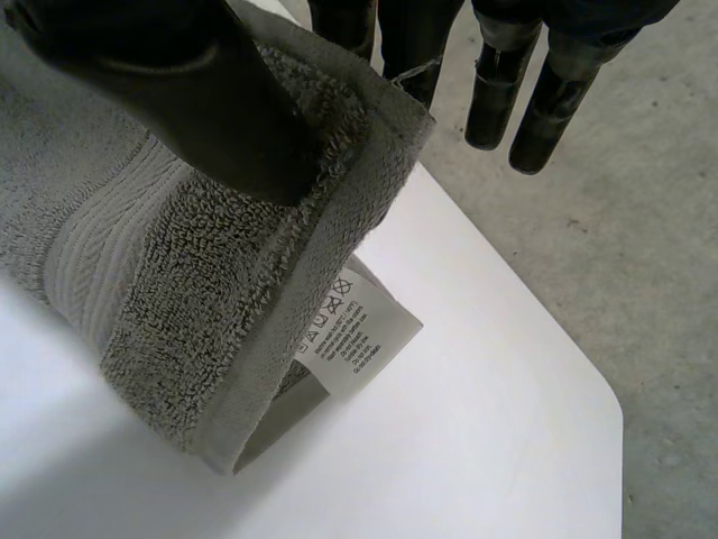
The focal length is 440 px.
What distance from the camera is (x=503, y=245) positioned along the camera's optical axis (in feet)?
2.139

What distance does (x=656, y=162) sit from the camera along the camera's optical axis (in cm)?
53.1

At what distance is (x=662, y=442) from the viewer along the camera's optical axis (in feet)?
2.003

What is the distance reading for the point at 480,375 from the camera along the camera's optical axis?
17.21 inches

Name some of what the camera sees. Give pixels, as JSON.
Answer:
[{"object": "white care label", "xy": [353, 331]}, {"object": "towel", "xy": [213, 257]}]

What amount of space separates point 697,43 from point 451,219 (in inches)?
13.13

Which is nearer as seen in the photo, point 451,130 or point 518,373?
point 518,373

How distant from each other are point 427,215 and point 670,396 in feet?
1.344

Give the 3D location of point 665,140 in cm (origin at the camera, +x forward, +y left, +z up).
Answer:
(52.1, -37.0, 14.9)

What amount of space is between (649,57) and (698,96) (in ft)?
0.228

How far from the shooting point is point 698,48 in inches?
19.13

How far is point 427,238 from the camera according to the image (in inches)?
21.63

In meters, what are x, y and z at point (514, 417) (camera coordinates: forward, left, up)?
(0.426, -0.154, -0.146)

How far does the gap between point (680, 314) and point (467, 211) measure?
1.002ft

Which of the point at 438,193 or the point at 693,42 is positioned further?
the point at 438,193

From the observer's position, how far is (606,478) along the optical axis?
1.537ft

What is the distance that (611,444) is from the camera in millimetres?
521

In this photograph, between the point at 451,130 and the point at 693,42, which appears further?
the point at 451,130
